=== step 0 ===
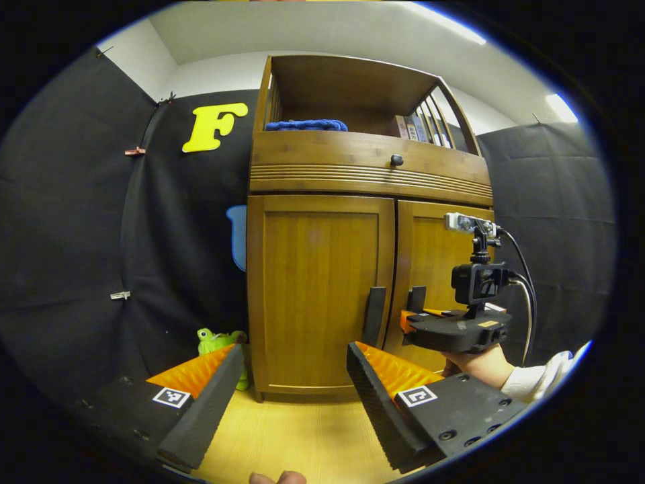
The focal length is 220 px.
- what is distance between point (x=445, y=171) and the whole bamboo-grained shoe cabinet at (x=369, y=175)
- 188 millimetres
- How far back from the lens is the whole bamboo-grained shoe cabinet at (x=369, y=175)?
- 397 millimetres
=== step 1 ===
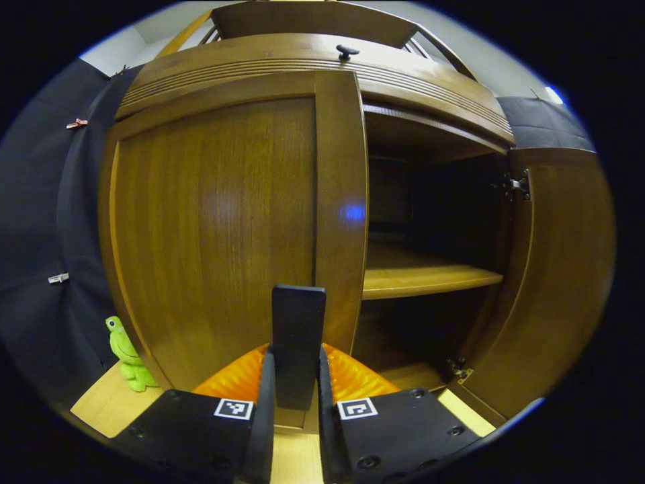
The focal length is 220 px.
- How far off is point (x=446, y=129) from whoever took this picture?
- 200 millimetres
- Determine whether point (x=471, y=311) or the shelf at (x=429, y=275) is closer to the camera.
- the shelf at (x=429, y=275)
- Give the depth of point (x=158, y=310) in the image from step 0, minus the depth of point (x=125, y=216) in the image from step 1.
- 559 millimetres
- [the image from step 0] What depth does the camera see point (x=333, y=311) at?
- 404 millimetres
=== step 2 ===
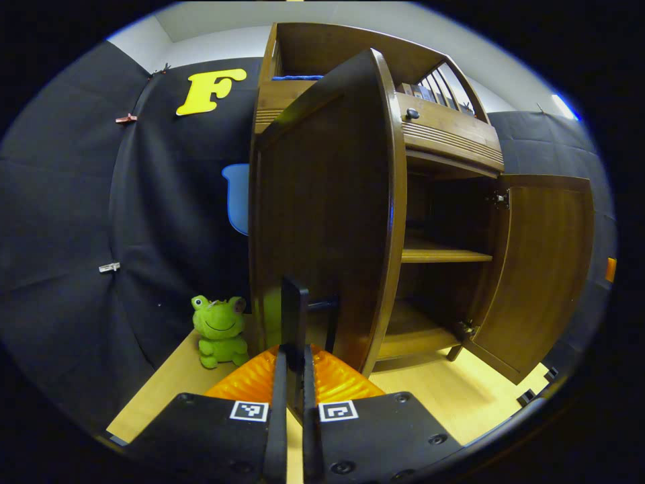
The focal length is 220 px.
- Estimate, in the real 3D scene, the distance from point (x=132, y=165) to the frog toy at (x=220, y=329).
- 798 millimetres
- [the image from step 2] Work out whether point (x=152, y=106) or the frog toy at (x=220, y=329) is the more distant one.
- point (x=152, y=106)
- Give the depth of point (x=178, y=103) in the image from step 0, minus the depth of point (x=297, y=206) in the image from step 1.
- 587 millimetres
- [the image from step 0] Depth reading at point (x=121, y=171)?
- 554 millimetres
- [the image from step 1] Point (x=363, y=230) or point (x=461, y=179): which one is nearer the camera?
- point (x=363, y=230)
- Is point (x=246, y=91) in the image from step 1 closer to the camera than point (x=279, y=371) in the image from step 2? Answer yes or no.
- no
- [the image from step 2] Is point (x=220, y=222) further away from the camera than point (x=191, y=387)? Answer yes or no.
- yes
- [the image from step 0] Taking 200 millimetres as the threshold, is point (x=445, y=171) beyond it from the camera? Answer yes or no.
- yes
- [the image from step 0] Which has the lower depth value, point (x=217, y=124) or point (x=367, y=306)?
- point (x=367, y=306)
